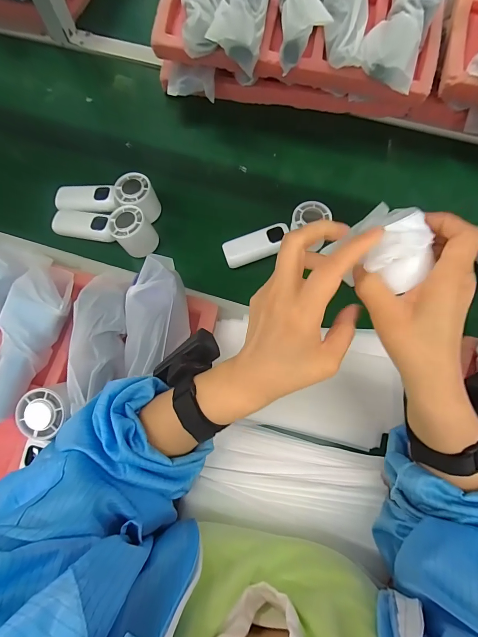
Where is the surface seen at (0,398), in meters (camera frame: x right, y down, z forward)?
(-0.263, 0.088, 0.354)

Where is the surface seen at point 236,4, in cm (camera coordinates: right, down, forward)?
(-0.3, -44.6, 45.6)

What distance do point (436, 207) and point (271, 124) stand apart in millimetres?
408

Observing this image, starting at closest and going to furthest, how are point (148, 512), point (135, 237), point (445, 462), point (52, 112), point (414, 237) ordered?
1. point (414, 237)
2. point (445, 462)
3. point (148, 512)
4. point (135, 237)
5. point (52, 112)

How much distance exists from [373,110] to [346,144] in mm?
64

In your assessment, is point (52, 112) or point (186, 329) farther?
point (52, 112)

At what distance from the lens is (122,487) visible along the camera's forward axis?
0.277 m

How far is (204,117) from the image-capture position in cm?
56.4

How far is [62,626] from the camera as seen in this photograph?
15.4cm

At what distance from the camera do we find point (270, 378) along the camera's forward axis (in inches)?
9.96

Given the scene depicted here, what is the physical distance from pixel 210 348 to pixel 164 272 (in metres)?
0.110

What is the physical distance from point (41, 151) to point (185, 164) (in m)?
0.477

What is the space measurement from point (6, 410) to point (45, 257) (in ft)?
0.659

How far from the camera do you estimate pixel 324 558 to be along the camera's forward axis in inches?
11.07

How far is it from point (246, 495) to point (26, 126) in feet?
2.990

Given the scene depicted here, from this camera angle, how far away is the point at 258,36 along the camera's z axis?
1.512 ft

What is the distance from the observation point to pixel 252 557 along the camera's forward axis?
27.4 cm

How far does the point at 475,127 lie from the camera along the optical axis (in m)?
0.519

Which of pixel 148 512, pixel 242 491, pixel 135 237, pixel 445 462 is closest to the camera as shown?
pixel 445 462

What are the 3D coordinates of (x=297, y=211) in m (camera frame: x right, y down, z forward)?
(0.083, -0.151, 0.451)

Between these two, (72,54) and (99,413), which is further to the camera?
(72,54)

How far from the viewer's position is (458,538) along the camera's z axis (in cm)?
25.7
